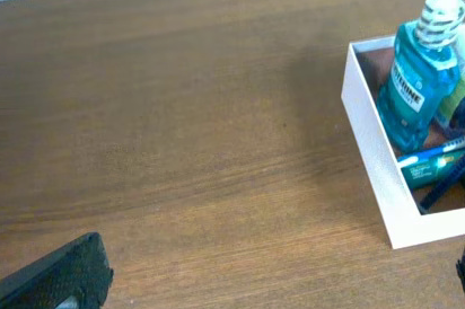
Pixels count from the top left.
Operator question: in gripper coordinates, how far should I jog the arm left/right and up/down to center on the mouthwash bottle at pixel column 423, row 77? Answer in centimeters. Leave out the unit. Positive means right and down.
[12, 3]
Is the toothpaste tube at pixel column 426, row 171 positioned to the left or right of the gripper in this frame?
right
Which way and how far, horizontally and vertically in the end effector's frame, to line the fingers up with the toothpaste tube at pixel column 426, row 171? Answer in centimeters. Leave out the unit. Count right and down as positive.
[15, 14]
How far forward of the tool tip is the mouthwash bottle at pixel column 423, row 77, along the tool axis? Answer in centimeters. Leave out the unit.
23
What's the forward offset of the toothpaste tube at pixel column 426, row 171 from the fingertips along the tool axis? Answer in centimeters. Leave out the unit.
25
